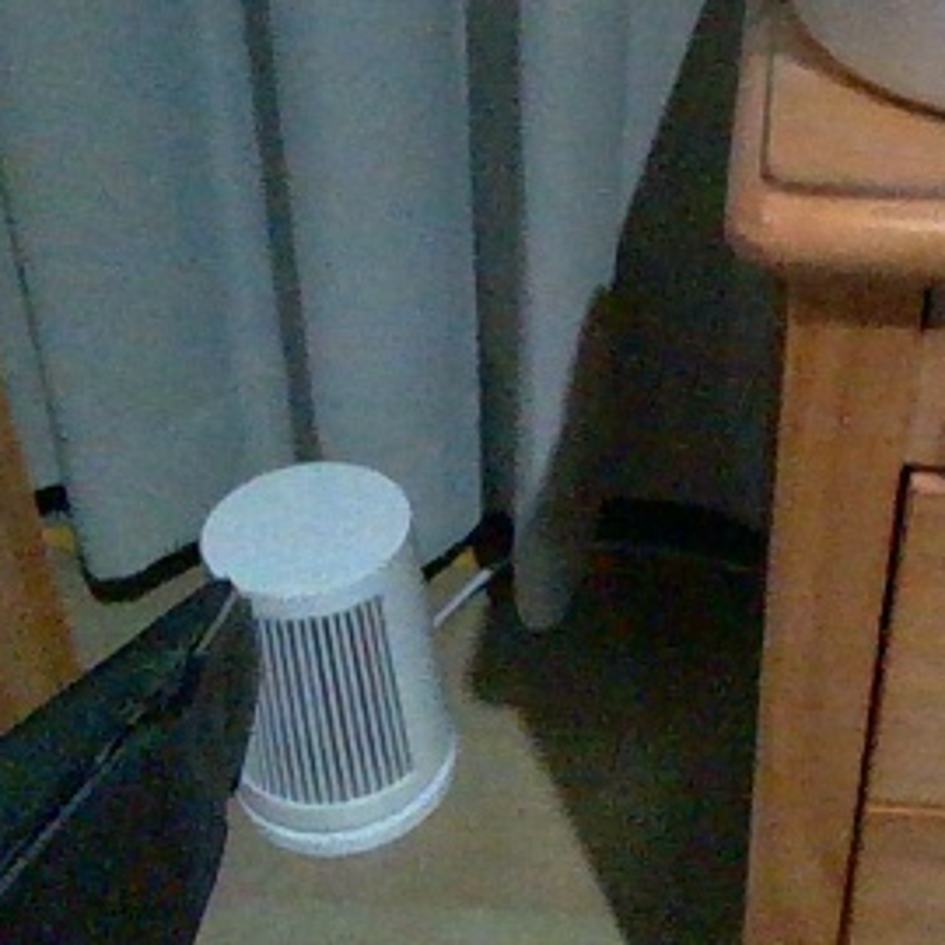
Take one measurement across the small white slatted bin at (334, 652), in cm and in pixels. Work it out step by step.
True size ~ 21.8 cm
Edge pixels: (300, 468), (362, 848)
Size in the image = sqrt((362 - 300)**2 + (848 - 468)**2) = 385 px
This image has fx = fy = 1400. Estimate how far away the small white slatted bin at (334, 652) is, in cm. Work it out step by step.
Distance from the camera = focal length * true size / size in the image = 1400 * 21.8 / 385 = 79.3 cm
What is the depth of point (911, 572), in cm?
42.2
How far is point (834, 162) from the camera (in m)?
0.375
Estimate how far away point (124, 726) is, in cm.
8.3
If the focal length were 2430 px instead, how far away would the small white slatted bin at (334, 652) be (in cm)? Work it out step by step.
Distance from the camera = focal length * true size / size in the image = 2430 * 21.8 / 385 = 137.6 cm
